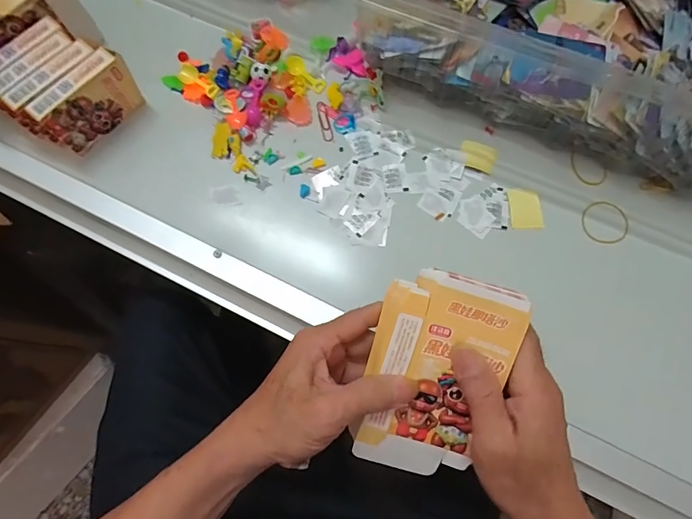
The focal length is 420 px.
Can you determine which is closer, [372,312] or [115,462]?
[372,312]

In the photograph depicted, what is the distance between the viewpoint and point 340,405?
26.7 centimetres

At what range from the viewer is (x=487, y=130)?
442 millimetres

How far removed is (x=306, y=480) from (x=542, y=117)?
1.404ft

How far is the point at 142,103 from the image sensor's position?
45.4cm

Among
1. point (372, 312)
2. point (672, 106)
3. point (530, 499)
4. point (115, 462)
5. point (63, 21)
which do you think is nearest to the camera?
point (530, 499)

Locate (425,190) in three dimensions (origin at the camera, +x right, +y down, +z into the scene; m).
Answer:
(0.081, -0.070, 0.424)

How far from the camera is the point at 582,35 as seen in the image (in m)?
0.40

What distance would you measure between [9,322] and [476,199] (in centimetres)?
62.1

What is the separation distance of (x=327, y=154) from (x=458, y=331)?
24.0 cm

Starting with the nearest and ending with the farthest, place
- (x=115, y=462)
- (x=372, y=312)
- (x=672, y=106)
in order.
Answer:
(x=372, y=312)
(x=672, y=106)
(x=115, y=462)

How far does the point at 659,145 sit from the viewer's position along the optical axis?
374 millimetres

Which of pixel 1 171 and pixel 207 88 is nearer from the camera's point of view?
pixel 207 88

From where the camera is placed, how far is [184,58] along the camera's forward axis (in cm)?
46.7

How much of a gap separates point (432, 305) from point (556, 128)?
24.9 cm

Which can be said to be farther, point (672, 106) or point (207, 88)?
point (207, 88)

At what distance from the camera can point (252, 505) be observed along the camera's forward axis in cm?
40.4

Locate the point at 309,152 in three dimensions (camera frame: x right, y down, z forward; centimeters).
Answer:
(-3.8, -11.2, 43.6)

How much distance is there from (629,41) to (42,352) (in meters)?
0.87

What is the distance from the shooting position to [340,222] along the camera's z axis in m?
0.41

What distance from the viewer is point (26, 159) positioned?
48.8 centimetres

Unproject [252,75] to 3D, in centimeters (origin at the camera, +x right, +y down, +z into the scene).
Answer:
(-9.9, -19.6, 44.2)

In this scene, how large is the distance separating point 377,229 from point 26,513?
0.87 meters
